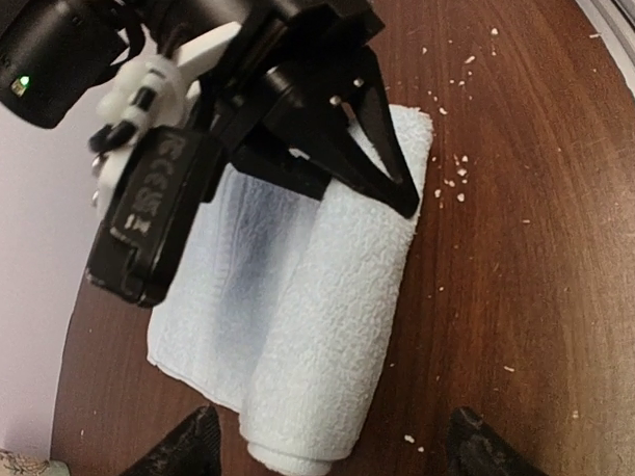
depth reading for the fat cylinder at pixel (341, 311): 12.7 cm
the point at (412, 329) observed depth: 15.1 cm
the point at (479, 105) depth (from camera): 17.5 cm
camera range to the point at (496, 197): 15.0 cm
